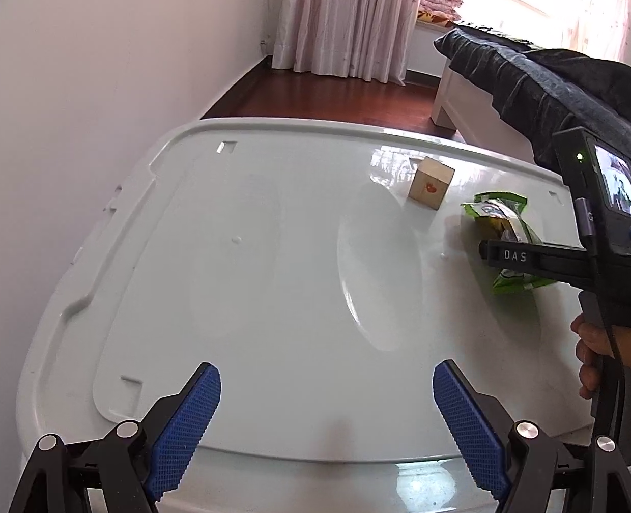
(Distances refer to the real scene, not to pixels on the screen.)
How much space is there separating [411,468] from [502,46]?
109.8 cm

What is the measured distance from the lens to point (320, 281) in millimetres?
228

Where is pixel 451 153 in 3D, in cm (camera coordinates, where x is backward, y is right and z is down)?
(-38.5, 18.4, -14.5)

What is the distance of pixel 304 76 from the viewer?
1.712 m

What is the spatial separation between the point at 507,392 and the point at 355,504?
0.418 feet

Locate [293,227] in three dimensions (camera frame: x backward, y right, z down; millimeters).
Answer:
(-264, -19, -25)

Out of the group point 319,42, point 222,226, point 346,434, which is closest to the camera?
point 346,434

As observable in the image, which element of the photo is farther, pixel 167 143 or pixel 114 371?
pixel 167 143

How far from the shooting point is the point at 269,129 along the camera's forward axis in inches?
15.00

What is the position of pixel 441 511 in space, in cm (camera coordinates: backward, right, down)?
(-12.1, 7.0, 14.1)

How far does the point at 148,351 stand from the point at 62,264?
490 mm

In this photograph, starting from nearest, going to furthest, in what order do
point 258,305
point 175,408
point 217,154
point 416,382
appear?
point 175,408 < point 416,382 < point 258,305 < point 217,154

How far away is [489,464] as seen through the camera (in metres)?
0.056

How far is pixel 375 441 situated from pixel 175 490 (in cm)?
11.9

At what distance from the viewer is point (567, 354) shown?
0.193 m

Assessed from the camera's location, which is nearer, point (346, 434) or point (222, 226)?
point (346, 434)

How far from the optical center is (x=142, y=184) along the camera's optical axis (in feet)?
0.947

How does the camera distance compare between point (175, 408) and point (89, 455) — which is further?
point (175, 408)

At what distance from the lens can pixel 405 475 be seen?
139mm

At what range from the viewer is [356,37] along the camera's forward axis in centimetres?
151.4

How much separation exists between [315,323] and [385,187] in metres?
0.176

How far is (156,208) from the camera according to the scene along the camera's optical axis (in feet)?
0.889

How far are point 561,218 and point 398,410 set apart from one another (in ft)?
1.168
